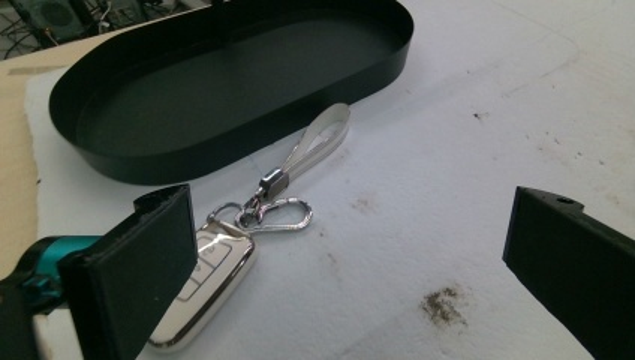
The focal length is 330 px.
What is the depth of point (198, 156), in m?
0.206
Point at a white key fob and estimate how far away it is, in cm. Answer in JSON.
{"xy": [201, 290], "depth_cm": 15.9}
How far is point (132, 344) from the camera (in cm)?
6.1
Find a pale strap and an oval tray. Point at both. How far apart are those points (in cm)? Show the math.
Pale strap: pixel (315, 147), depth ≈ 21.8 cm
Oval tray: pixel (223, 90), depth ≈ 27.1 cm
Offset in the image plane ≈ 9.3 cm
Depth offset = 27.1 - 21.8 = 5.3 cm
Straight-line distance = sqrt(offset in the image plane^2 + depth offset^2) = sqrt(9.3^2 + 5.3^2) = 10.7 cm
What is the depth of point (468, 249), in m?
0.188
